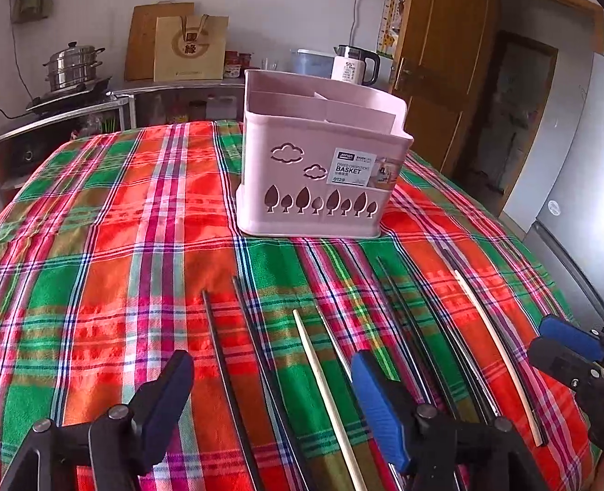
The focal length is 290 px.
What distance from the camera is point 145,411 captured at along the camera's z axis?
60mm

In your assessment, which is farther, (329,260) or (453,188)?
(453,188)

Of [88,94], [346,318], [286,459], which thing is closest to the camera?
[286,459]

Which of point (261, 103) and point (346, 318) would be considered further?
point (261, 103)

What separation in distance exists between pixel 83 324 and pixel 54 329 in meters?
0.026

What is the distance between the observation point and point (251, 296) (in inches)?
7.85

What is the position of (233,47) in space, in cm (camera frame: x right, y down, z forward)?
(-32.2, -106.7, 121.1)

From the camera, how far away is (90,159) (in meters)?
0.344

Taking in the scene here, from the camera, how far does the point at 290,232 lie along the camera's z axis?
26.4 centimetres

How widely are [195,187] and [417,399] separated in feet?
0.966

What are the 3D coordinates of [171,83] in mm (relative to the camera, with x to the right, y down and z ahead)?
(-498, -673, 928)

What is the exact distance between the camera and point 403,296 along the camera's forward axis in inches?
9.07

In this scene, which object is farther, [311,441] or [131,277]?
[131,277]

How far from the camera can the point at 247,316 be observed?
185 mm

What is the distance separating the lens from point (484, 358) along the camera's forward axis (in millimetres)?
192

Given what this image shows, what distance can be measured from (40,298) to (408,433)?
250 mm

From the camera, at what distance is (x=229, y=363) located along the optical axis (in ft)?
0.510

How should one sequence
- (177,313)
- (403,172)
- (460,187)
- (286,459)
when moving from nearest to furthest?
(286,459), (177,313), (403,172), (460,187)

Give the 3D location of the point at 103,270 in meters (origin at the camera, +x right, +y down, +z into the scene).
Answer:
(-0.156, 0.015, 0.186)

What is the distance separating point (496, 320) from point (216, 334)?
0.260 metres

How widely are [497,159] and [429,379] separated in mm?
4107

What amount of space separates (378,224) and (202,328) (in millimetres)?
200

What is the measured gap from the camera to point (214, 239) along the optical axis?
0.236 meters
